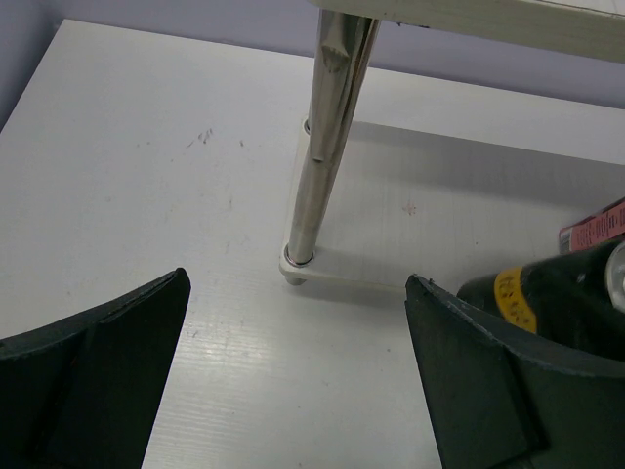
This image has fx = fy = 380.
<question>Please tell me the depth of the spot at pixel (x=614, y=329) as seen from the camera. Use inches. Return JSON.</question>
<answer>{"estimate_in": 6.3}</answer>
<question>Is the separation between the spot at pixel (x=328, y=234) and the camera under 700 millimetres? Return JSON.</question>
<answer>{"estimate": true}</answer>
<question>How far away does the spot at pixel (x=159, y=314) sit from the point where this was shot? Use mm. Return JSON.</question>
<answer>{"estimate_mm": 123}</answer>
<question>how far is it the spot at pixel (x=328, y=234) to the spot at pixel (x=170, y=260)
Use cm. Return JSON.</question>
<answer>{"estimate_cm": 18.2}</answer>
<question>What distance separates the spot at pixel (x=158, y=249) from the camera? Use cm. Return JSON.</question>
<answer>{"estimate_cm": 43.0}</answer>
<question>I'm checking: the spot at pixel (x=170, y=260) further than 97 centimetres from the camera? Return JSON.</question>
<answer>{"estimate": false}</answer>
